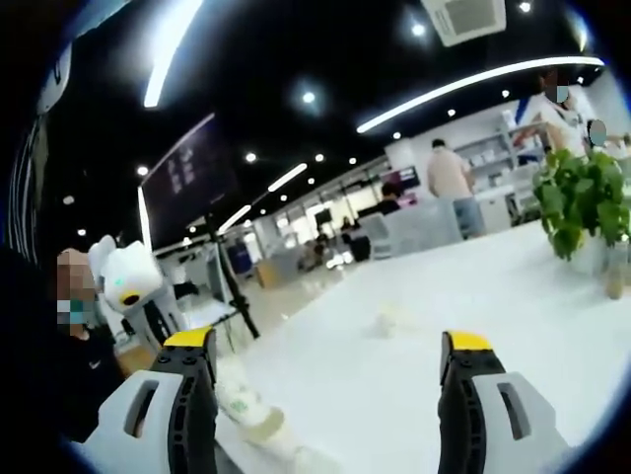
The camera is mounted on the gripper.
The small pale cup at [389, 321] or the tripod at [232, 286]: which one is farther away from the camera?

tripod

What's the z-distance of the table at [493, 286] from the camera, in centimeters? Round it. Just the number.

44

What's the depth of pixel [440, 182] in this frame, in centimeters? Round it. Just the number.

216

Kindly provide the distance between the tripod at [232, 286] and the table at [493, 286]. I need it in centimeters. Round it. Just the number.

96

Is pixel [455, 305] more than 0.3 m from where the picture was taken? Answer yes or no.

Yes.

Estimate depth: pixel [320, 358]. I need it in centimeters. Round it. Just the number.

48

